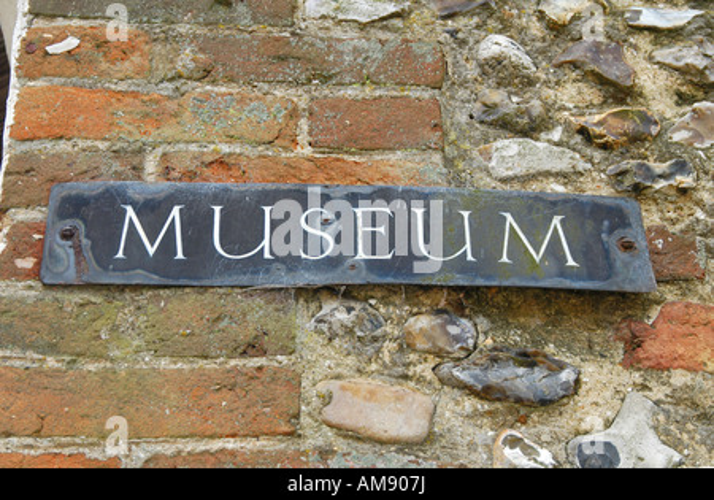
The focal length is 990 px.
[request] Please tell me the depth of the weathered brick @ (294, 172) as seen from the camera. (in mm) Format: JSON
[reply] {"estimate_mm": 793}
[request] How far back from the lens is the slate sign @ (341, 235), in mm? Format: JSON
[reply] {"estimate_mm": 757}
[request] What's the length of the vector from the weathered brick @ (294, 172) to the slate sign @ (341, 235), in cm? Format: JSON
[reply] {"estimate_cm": 7.4}
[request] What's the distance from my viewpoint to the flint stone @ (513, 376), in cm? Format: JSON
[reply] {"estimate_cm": 74.9}
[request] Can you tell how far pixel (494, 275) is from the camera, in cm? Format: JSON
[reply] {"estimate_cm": 75.4}
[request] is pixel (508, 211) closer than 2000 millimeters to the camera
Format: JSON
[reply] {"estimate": true}
